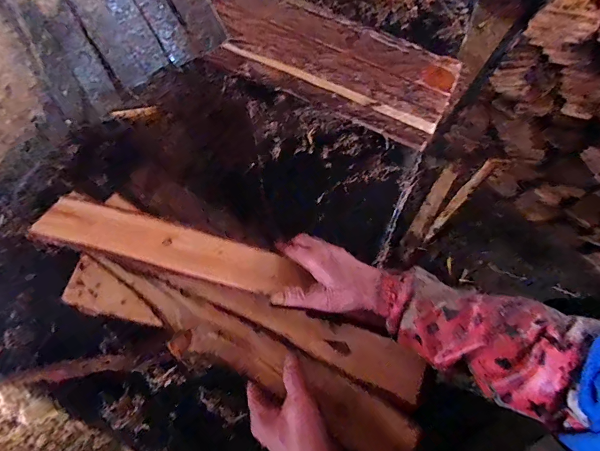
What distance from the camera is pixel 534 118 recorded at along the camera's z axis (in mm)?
1110

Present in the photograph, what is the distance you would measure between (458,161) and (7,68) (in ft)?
4.316

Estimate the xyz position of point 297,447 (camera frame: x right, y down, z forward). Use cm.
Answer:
(-0.3, 22.1, 36.6)

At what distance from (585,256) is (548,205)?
22.0cm

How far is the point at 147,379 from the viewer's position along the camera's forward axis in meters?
0.455

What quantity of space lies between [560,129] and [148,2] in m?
1.150

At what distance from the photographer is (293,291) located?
42.2 cm

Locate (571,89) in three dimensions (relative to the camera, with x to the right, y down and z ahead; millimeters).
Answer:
(740, -371, 990)

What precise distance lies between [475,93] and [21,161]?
3.972ft

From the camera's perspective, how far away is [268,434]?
14.89 inches

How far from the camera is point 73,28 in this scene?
48.8cm

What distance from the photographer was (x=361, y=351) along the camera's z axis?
0.432 metres

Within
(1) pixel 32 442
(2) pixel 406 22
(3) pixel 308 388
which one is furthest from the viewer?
(1) pixel 32 442

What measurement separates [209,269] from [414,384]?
0.271 m

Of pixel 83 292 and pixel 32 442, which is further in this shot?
pixel 32 442

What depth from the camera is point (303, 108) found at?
0.605m

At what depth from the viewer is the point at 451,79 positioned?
54.2 centimetres

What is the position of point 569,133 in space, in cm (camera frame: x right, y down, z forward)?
(80.3, -27.3, 108.4)

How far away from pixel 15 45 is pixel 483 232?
1508 millimetres

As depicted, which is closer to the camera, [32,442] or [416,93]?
[416,93]

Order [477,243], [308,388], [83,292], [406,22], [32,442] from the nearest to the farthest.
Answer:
[308,388]
[83,292]
[406,22]
[32,442]
[477,243]

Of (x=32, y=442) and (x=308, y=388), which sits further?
(x=32, y=442)

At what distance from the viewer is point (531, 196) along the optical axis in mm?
1300
